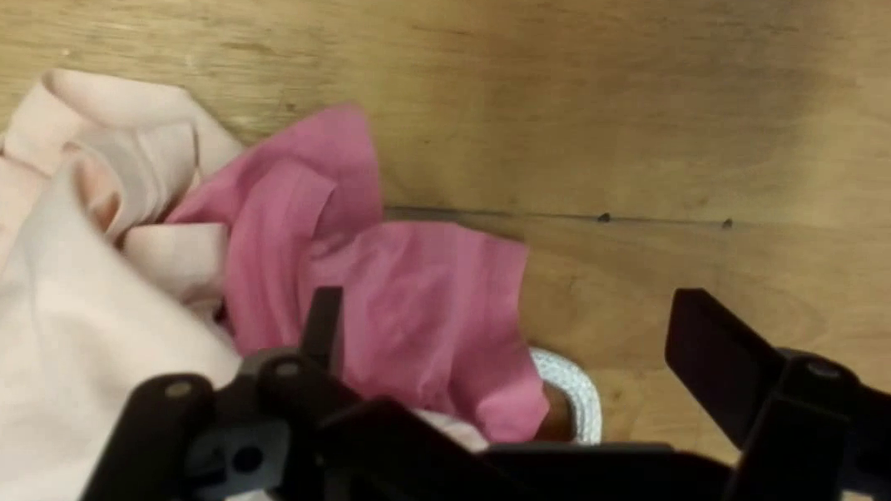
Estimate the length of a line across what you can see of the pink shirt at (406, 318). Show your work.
Physical size ≈ 18.4 cm
Edge pixels: (223, 168), (541, 429)
Size in pixels = √((541 − 223)² + (429 − 168)²) = 411 px
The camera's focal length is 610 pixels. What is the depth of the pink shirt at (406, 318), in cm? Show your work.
Depth = focal length × physical size ÷ size in pixels = 610 × 18.4 ÷ 411 = 27.3 cm
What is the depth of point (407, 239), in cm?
26.1
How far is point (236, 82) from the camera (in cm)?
24.6
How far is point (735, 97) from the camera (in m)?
0.294
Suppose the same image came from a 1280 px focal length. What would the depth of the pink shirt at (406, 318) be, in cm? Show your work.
Depth = focal length × physical size ÷ size in pixels = 1280 × 18.4 ÷ 411 = 57.3 cm
